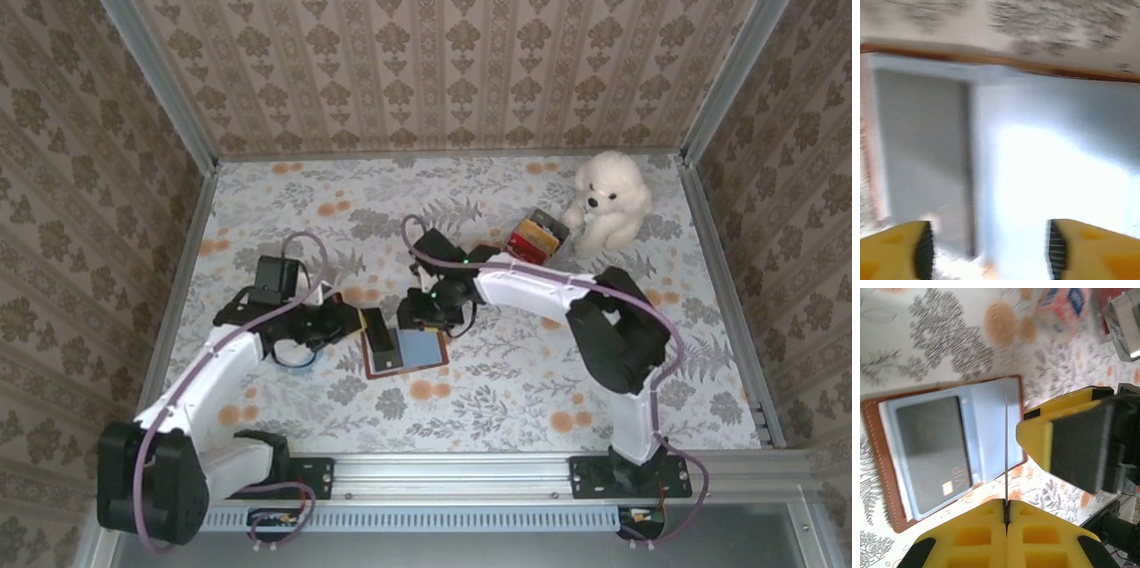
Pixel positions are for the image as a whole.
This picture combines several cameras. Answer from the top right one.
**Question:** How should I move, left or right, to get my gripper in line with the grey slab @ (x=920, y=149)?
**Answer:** Left

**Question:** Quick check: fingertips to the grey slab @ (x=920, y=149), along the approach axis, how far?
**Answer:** 6.1 cm

